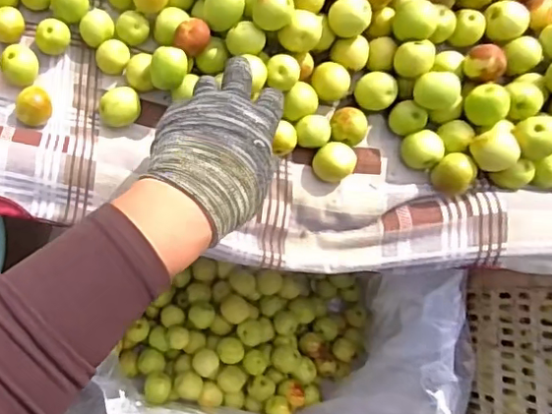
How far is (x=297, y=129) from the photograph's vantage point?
0.517 meters

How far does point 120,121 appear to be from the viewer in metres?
0.475

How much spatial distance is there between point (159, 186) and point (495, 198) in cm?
33.2

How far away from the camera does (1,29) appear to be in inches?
17.92

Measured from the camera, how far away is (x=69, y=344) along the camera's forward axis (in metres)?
0.297

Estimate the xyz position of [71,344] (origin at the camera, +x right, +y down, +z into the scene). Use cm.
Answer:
(-11.6, 7.8, 29.8)

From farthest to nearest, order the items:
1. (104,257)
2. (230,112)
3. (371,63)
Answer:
(371,63) → (230,112) → (104,257)

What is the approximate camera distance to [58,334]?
0.951 ft

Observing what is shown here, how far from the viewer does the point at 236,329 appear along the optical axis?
2.414 ft

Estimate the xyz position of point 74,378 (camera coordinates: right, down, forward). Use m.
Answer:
(-0.114, 0.098, 0.300)

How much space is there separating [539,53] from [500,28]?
4.0 centimetres

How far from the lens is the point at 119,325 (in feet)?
1.041

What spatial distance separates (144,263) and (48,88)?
9.91 inches

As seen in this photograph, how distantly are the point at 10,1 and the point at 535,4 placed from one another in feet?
1.581

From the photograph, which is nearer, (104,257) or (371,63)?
(104,257)

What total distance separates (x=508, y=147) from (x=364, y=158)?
0.356 ft

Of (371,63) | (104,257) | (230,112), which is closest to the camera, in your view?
(104,257)

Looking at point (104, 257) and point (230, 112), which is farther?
point (230, 112)

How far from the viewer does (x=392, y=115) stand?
54.9 cm

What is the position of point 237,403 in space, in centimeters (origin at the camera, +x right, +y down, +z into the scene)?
(-5.6, 25.3, 73.3)

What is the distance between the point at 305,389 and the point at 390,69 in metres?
0.429

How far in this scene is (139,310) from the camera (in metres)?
0.324
